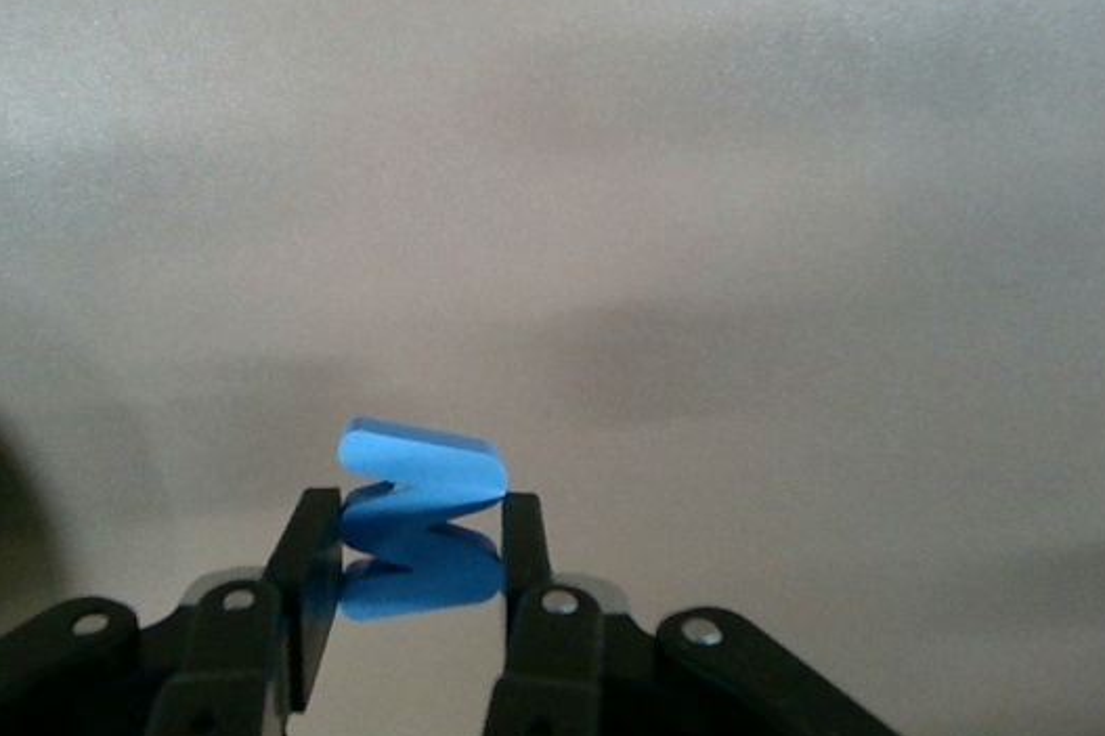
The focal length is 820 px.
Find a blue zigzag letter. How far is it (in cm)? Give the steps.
Position in the image: (432, 565)
Edge pixels: (422, 427), (425, 610)
Apparent span = sqrt((425 - 422)**2 + (610 - 427)**2) = 183 px
Physical span ~ 3.4 cm
Depth = focal length * physical span / apparent span = 820 * 3.4 / 183 = 15.2 cm
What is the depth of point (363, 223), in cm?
23.5
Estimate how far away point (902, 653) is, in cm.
26.8
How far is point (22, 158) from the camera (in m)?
0.23
